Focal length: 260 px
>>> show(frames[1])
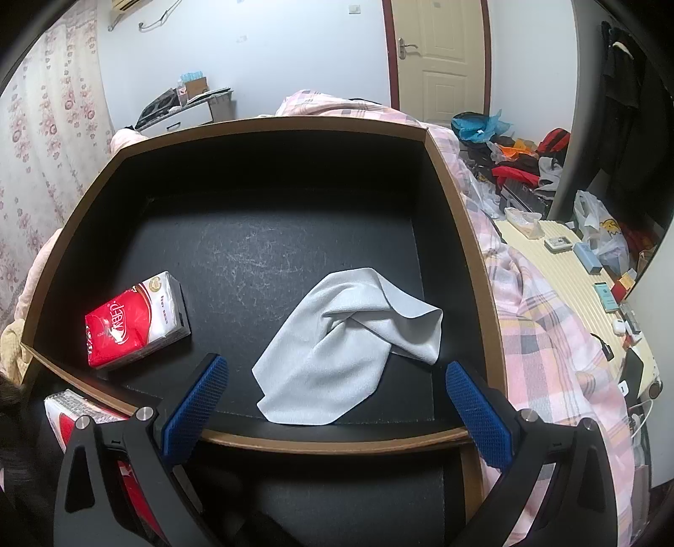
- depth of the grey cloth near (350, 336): 176 millimeters
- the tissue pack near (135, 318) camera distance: 156 millimeters
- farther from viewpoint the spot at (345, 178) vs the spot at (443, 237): the spot at (345, 178)
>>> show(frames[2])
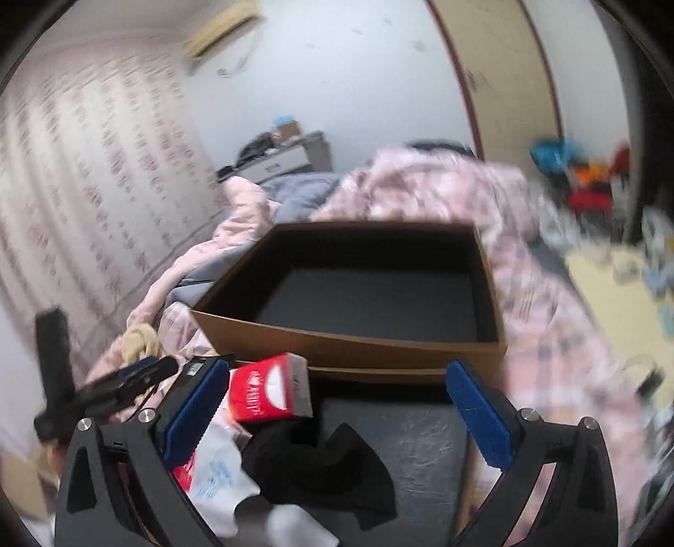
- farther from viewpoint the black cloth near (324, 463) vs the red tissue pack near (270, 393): the red tissue pack
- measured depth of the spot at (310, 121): 1818 millimeters
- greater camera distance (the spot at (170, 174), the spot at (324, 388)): the spot at (170, 174)
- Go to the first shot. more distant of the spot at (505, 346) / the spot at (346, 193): the spot at (346, 193)
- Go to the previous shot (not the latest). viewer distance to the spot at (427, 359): 165 millimeters
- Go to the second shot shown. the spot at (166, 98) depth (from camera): 1314 millimeters
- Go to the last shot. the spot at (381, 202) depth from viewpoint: 487 millimeters
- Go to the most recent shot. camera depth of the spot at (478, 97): 1352 millimeters
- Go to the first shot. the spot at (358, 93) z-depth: 1557 millimeters
